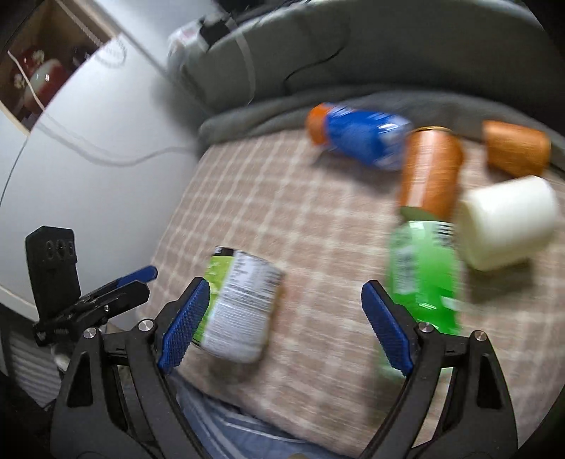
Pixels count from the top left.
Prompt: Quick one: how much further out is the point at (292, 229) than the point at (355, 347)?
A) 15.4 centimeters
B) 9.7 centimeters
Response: B)

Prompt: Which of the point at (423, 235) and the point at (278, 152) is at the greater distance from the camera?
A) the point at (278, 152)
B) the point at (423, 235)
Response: A)

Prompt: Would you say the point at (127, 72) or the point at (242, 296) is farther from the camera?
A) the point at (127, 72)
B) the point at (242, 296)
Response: A)

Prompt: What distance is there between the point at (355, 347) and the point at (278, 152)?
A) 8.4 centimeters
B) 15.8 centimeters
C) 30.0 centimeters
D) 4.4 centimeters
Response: C)

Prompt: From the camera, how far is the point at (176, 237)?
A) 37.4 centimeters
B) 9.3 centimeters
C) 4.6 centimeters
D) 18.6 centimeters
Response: A)

